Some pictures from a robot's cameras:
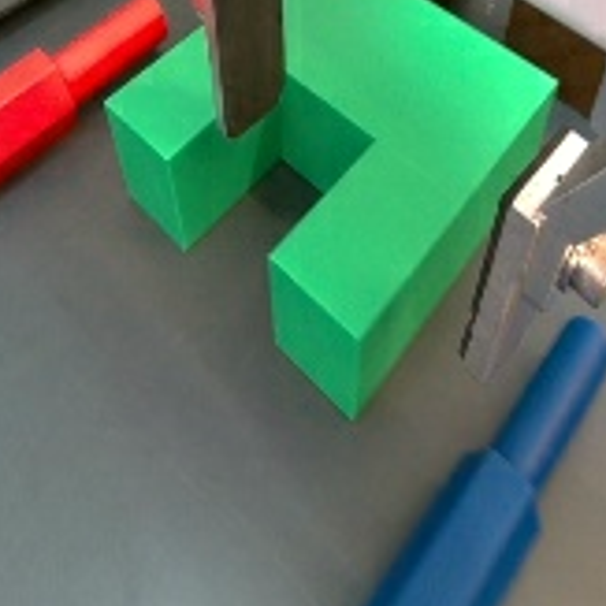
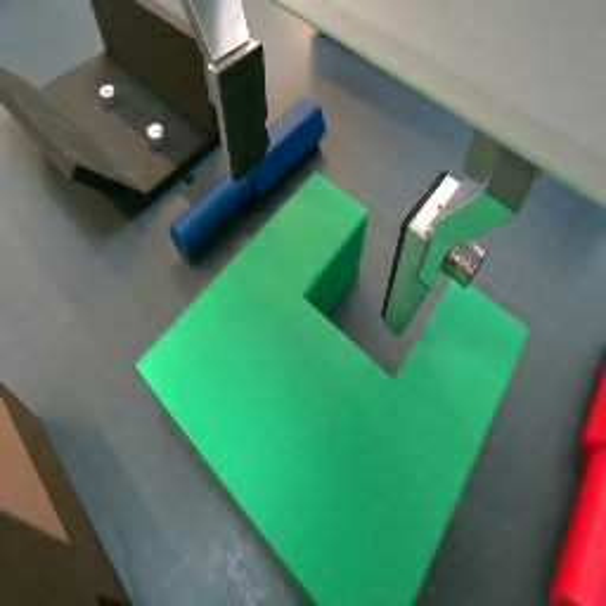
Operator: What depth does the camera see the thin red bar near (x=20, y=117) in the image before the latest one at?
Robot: Depth: 7.8 in.
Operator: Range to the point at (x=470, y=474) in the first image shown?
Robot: Close to 5.2 in.
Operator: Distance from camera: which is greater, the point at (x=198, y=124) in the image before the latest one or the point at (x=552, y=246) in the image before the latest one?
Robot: That's the point at (x=198, y=124) in the image before the latest one.
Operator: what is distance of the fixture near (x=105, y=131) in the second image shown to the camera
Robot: 8.8 in or so.
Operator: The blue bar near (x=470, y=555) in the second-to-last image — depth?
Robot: Around 4.8 in.
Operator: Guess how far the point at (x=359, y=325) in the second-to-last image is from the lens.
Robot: Its depth is about 5.5 in.
